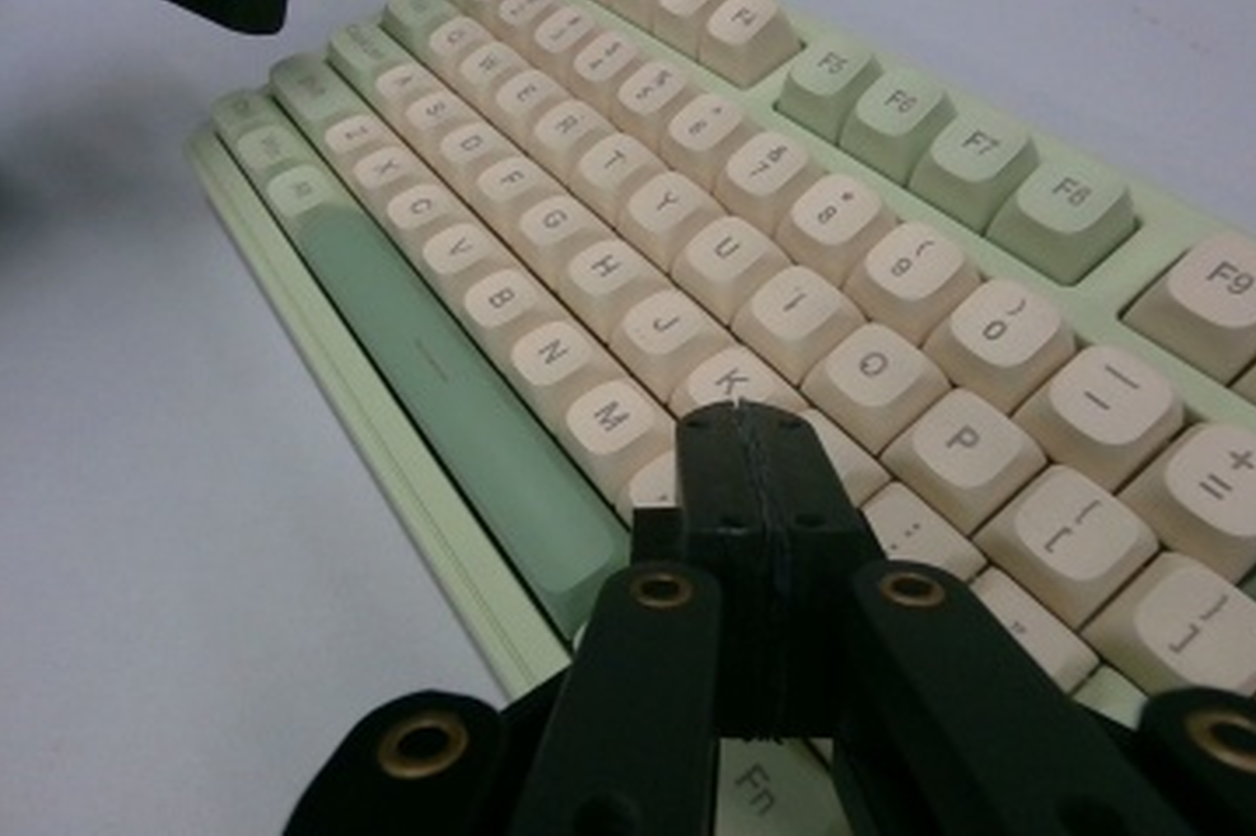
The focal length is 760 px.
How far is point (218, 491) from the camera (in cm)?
17.2
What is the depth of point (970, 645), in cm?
6.3
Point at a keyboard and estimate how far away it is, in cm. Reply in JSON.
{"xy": [603, 215], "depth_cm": 16.2}
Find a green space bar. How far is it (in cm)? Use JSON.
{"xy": [551, 519], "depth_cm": 12.3}
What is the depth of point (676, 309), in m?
0.139
